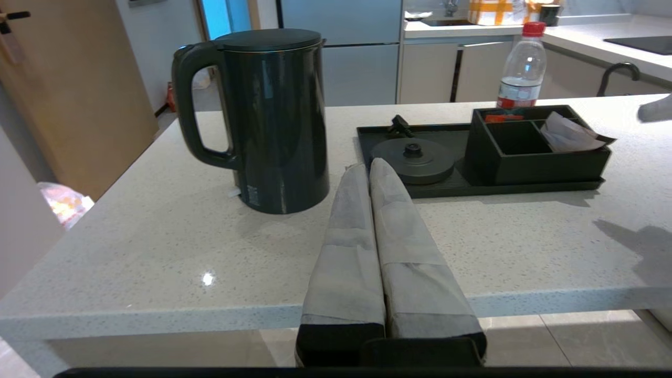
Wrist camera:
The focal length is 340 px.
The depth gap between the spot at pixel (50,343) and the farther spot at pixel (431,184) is 0.16 m.
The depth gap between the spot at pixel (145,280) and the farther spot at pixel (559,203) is 0.10 m.
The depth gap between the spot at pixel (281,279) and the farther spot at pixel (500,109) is 0.18 m.
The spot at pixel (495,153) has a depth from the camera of 0.50 m.
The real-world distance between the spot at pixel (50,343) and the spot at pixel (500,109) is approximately 0.69 m.
